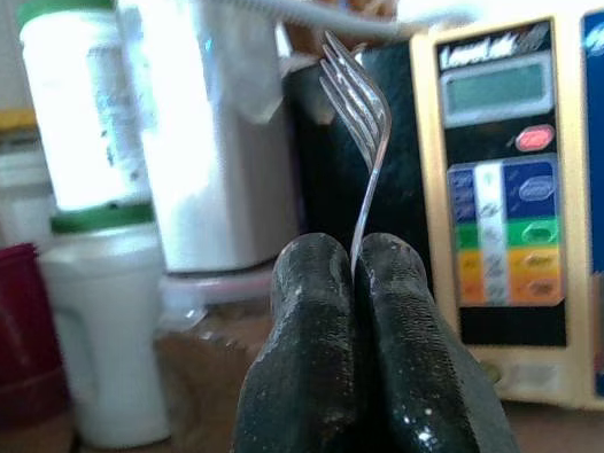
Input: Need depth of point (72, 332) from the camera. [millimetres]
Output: Looks like 379 millimetres.
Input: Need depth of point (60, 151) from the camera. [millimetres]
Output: Looks like 381 millimetres.
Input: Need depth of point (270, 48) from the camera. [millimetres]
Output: Looks like 349 millimetres.
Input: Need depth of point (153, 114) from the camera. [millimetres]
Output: Looks like 324 millimetres.
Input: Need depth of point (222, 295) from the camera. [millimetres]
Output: Looks like 304 millimetres.
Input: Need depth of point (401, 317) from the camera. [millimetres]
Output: Looks like 67 millimetres.
